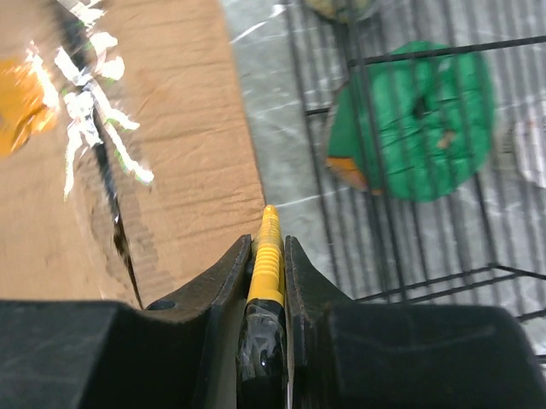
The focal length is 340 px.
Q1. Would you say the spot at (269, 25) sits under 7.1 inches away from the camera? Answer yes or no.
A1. No.

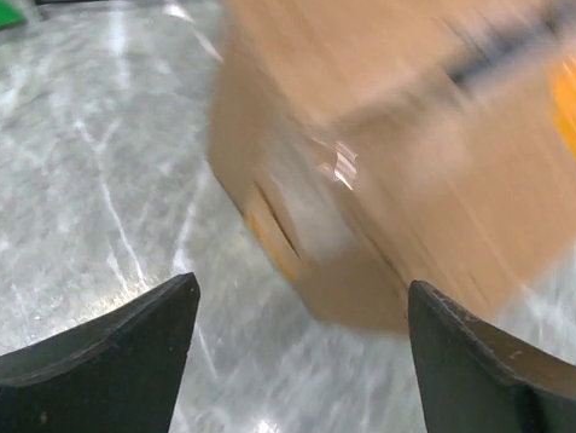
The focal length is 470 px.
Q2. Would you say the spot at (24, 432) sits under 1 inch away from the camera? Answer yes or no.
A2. No.

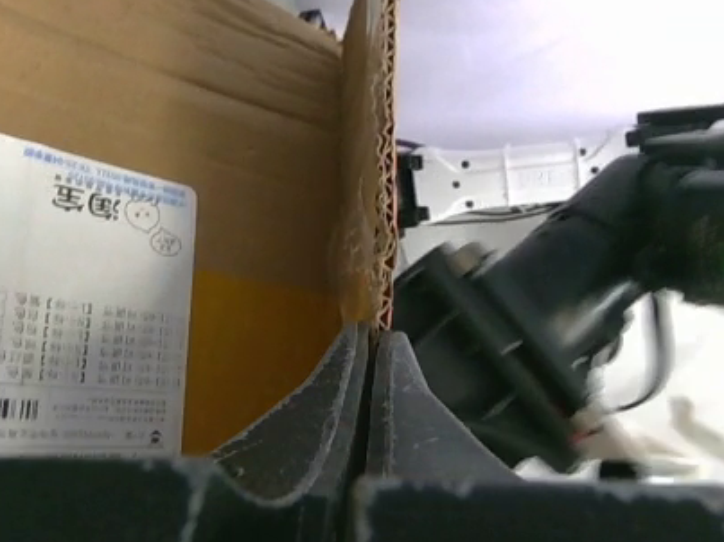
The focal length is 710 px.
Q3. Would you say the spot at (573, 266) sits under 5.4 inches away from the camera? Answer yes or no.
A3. No.

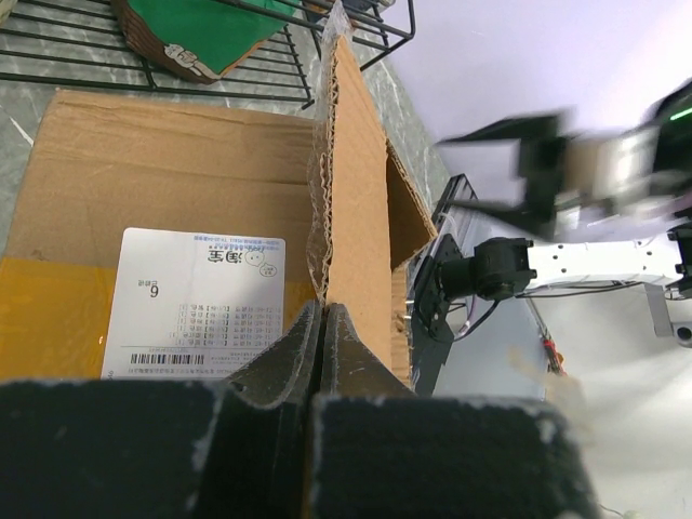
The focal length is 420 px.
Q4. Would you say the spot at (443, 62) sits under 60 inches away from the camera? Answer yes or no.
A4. Yes.

